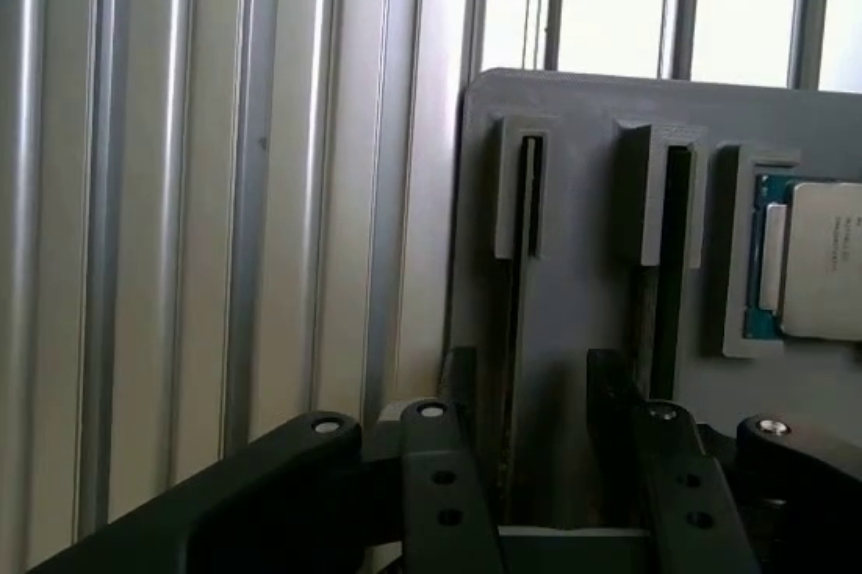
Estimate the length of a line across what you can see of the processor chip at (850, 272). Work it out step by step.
Physical size ≈ 4.3 cm
Edges: (845, 340), (859, 183)
Apparent size = √((859 - 845)² + (340 - 183)²) = 158 px
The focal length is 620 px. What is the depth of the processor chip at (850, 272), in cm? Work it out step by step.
Distance from the camera = focal length · physical size / apparent size = 620 · 4.3 / 158 = 16.9 cm
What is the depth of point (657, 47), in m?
0.182
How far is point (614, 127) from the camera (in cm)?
17.4
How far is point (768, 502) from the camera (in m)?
0.102
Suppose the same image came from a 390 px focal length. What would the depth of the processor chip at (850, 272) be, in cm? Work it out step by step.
Distance from the camera = focal length · physical size / apparent size = 390 · 4.3 / 158 = 10.6 cm
